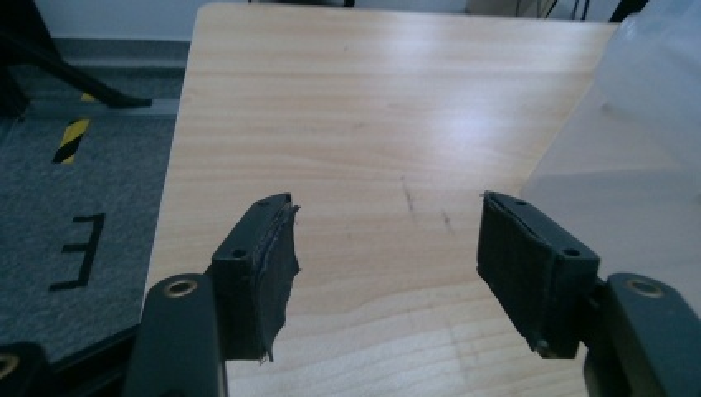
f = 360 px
**Question:** Estimate how far from the lens point column 30, row 57 is. No need to be exact.
**Answer:** 935 mm.

**Question:** distance from camera to point column 305, row 295? No need to be exact.
**Answer:** 182 mm.

**Question:** From the camera, how far is the box wall near column 635, row 149? No need to be exact.
**Answer:** 168 mm.

